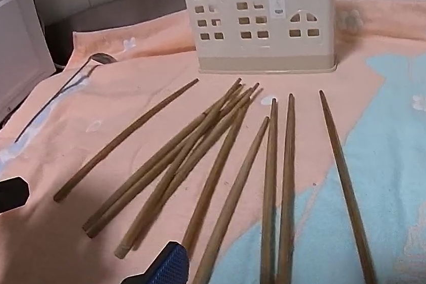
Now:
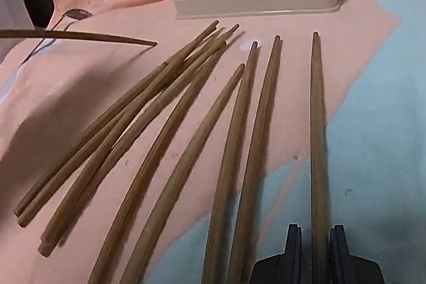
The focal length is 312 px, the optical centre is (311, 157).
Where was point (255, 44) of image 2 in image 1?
[274, 100]
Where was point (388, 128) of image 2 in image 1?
[376, 164]
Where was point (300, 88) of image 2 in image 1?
[312, 136]
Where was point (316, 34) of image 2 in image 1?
[321, 92]
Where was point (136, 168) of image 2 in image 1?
[198, 192]
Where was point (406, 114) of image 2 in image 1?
[388, 154]
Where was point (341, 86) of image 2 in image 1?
[342, 134]
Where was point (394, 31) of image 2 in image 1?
[380, 88]
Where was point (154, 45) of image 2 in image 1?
[186, 95]
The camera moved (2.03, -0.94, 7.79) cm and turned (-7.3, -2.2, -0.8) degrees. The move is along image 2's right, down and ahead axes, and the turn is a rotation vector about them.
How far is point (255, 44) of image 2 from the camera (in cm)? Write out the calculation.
Same point in image 1: (274, 100)
Lens distortion: too large to triangulate
Estimated depth ≈ 24.1 cm
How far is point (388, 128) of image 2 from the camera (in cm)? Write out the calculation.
Same point in image 1: (376, 164)
Lens distortion: small
With the camera's turn undone = (376, 164) rotated by (7.3, 2.2, 0.8) degrees = (389, 125)
Shift in y = 125 - 128 = -3 px, too small to triangulate
Estimated depth ≈ 17.2 cm
